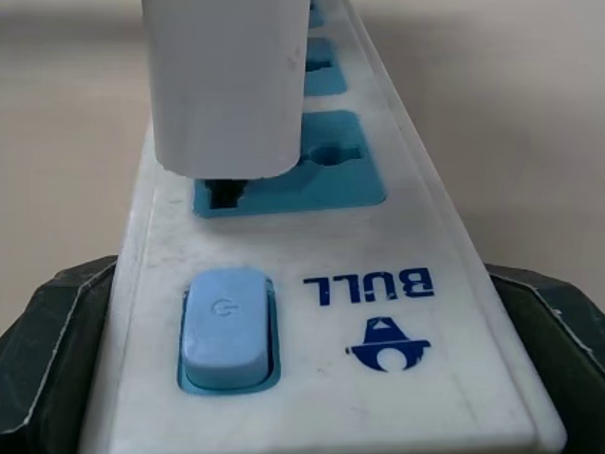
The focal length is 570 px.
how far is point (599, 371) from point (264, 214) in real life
~1.9 in
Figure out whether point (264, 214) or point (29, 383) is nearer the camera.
Point (29, 383)
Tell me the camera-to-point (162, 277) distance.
~3.1 in
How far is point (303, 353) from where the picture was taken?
~2.7 in
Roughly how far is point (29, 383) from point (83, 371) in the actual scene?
~0.3 in
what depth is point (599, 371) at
~2.6 in
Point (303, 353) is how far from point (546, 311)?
~1.2 in
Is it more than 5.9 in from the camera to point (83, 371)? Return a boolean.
False
